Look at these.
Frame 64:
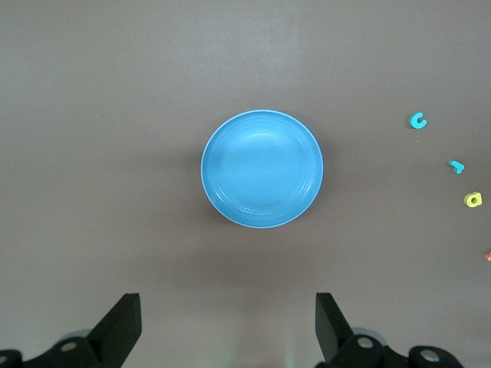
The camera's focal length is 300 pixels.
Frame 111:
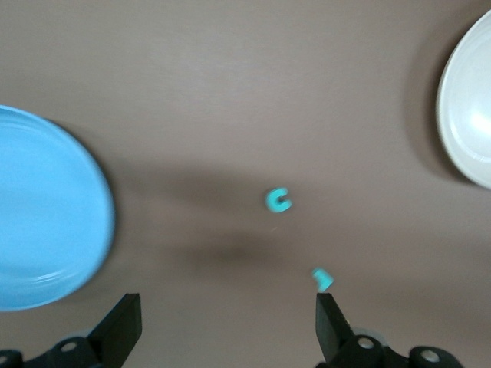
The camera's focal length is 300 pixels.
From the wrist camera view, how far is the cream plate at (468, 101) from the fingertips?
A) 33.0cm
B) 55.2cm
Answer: A) 33.0cm
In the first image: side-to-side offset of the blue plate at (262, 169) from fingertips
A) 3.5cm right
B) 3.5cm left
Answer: A) 3.5cm right
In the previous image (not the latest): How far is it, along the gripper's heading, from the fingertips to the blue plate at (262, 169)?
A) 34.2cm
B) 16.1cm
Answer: A) 34.2cm
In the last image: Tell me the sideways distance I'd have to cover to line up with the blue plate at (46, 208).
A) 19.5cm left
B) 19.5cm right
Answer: A) 19.5cm left
